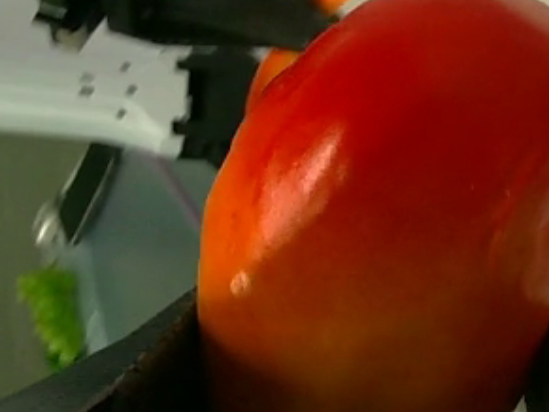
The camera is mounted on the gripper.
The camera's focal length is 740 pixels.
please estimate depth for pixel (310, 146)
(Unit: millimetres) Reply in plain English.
Pixel (310, 146) appears at a camera distance of 101 mm.

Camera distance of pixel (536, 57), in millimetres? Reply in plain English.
In camera coordinates, pixel (536, 57) has a depth of 102 mm.

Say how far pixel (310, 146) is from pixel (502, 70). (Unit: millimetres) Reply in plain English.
Taking depth into account, pixel (310, 146) and pixel (502, 70) are 29 mm apart.

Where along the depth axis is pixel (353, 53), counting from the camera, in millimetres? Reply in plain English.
Pixel (353, 53) sits 104 mm from the camera.

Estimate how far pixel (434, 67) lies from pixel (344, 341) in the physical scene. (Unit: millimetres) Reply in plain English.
distance from pixel (344, 341) to pixel (434, 67) is roughly 40 mm

